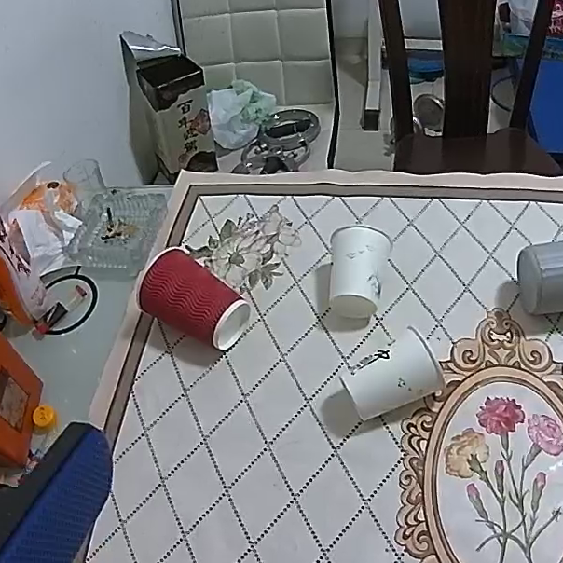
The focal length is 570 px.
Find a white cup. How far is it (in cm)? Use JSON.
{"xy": [358, 270], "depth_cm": 56.2}
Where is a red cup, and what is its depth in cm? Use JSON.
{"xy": [190, 298], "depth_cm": 53.8}
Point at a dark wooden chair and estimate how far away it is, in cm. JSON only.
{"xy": [465, 46], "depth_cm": 114.1}
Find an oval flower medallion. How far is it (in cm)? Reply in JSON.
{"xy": [510, 502], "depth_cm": 43.4}
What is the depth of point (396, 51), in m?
1.158
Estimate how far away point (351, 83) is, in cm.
215.3
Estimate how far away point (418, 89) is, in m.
2.034
